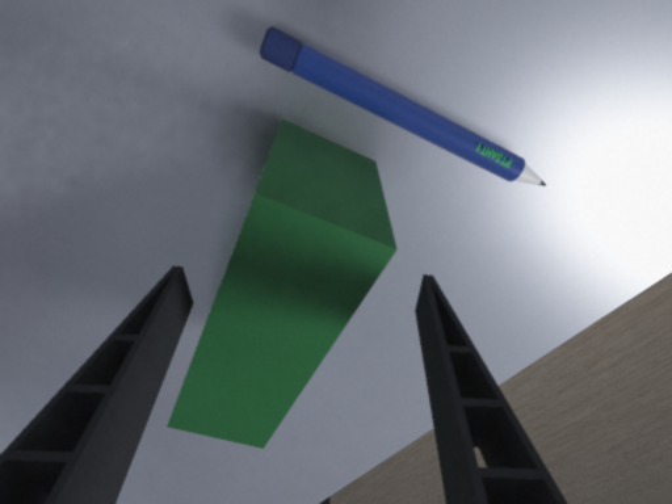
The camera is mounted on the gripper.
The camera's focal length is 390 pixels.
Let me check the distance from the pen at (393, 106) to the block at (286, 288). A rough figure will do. It comes to 68 millimeters.
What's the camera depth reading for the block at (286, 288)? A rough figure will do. That's 105 millimeters.
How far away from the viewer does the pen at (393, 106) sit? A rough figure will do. Around 125 millimeters.
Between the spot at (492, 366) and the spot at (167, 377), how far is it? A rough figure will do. 183 millimeters
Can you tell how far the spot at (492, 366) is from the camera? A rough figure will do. Maybe 215 millimeters.
